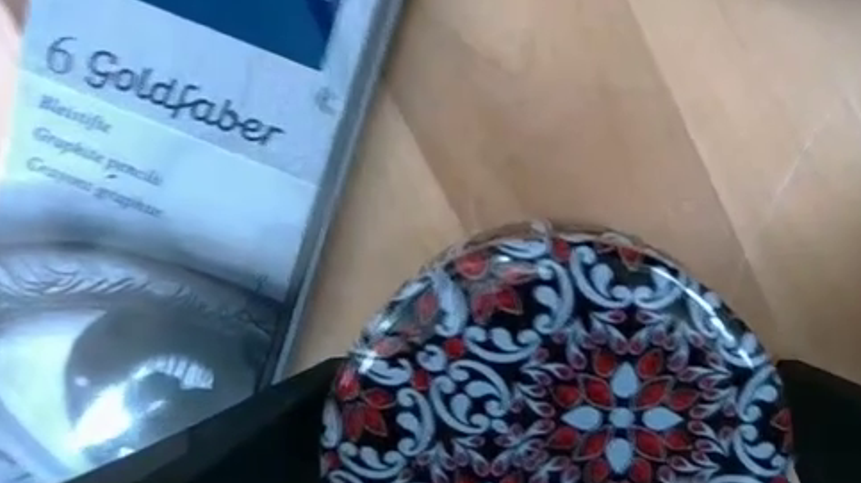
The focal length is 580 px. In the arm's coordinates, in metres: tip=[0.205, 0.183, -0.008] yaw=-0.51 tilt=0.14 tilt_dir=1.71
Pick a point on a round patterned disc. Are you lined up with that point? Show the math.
Round patterned disc: pixel (553, 435)
Spot straight below the gripper: (568, 389)
Error right in the image ≈ -0.003 m
Error up in the image ≈ 0.004 m
Image right, in the arm's axes = (cos(yaw), sin(yaw)) = (cos(-0.51), sin(-0.51)) = (0.873, -0.488)
Image up, in the arm's axes = (-sin(yaw), cos(yaw)) = (0.488, 0.873)
Move = error right · image right + error up · image up = -0.003 · (0.873, -0.488) + 0.004 · (0.488, 0.873) = (-0.001, 0.005) m
Target = tip + move = (0.205, 0.183) + (-0.001, 0.005) = (0.204, 0.188) m
Distance to move = √((-0.001)² + 0.005²) = 0.005 m
Lined up (within 0.02 m)? 0.005 < 0.02, so yes
